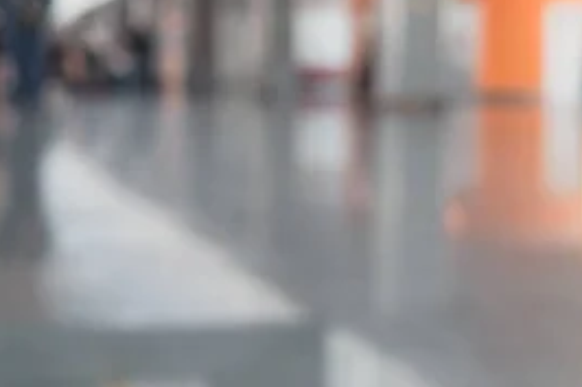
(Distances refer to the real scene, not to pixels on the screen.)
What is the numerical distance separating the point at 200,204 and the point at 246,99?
3111 centimetres

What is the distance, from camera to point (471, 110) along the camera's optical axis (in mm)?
35814

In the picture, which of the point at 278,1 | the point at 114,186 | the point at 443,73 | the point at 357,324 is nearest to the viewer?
the point at 357,324

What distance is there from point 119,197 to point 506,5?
43504mm

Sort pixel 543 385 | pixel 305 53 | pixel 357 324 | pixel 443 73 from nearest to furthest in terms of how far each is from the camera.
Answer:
pixel 543 385
pixel 357 324
pixel 443 73
pixel 305 53

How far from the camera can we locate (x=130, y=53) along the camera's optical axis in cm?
5270

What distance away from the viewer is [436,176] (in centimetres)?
1349

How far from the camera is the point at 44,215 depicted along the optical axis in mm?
9317

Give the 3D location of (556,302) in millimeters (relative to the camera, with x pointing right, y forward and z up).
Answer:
(908, 6207, -373)

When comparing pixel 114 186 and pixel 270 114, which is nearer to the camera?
pixel 114 186

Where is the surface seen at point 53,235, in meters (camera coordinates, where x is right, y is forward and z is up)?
(-1.08, 8.29, -0.19)

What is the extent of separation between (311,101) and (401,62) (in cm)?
679

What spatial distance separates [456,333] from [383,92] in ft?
92.2

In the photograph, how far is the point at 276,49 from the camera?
46.6 metres

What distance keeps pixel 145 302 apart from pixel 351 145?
12.4 meters

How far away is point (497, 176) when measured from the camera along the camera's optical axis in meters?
13.7

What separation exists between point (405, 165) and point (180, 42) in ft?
153

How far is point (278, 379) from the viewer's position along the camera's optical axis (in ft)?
15.2

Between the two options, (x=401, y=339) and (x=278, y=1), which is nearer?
(x=401, y=339)

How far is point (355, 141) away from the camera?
19.4 m

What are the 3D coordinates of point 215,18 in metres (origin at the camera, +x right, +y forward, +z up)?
(-2.48, 59.38, 5.74)

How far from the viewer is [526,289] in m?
6.55

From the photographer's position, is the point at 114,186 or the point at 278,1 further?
the point at 278,1
